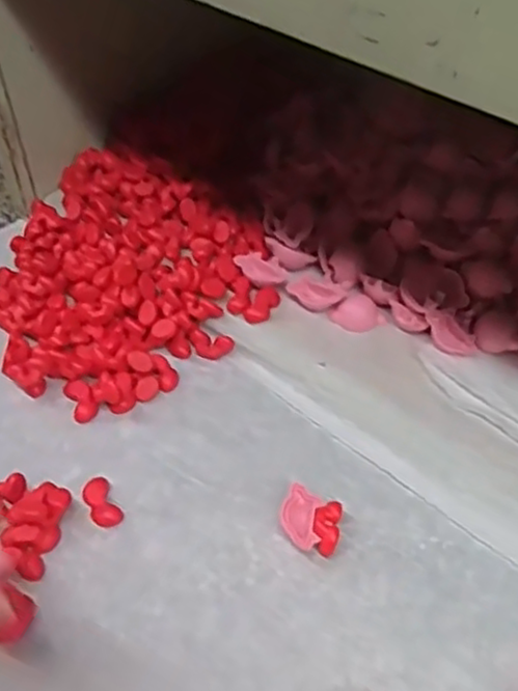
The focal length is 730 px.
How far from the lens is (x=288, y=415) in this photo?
462 mm

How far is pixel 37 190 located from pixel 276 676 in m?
0.389

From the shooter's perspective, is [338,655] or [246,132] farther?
[246,132]

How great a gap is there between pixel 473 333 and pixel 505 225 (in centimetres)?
7.8

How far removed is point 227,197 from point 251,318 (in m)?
0.120

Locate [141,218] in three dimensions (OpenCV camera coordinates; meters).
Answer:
(-0.085, -0.092, 0.532)

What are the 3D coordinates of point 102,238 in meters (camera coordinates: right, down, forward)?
(-0.112, -0.076, 0.524)

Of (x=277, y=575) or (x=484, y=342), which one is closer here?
(x=277, y=575)

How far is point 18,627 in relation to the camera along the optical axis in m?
0.368

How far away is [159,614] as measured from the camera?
37.2 cm

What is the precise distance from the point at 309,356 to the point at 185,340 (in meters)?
0.084

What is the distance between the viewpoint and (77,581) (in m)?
0.384

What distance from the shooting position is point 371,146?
21.44 inches

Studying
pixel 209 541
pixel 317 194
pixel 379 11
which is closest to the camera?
pixel 379 11

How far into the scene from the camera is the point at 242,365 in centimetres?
48.4

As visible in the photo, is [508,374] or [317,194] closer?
[508,374]

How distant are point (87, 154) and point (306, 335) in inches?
9.30

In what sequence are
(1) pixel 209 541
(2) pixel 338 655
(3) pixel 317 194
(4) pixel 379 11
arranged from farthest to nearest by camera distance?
1. (3) pixel 317 194
2. (1) pixel 209 541
3. (2) pixel 338 655
4. (4) pixel 379 11

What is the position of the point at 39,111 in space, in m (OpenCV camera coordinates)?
(-0.156, -0.166, 0.527)

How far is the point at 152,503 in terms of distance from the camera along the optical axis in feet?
1.371

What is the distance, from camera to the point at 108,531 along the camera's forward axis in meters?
0.403

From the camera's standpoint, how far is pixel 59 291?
0.507 metres

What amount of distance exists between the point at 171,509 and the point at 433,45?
277 mm
